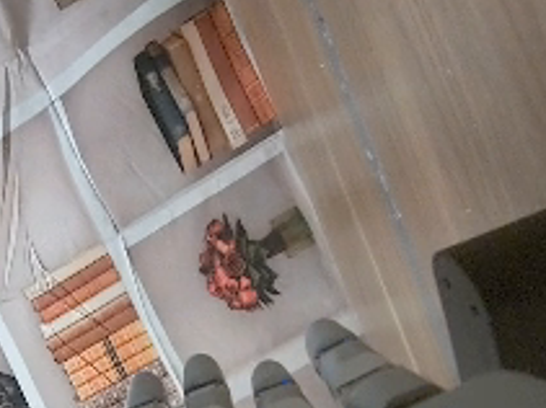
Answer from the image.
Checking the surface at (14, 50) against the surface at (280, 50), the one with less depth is the surface at (280, 50).
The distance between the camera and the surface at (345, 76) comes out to 34.2 centimeters.
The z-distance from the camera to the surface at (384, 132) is 31.3 centimeters.
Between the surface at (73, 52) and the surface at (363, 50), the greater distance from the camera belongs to the surface at (73, 52).
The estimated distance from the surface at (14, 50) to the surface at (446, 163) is 51.7 centimeters.
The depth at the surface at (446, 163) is 25.6 centimeters.
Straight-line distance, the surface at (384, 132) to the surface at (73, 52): 41.8 centimeters.
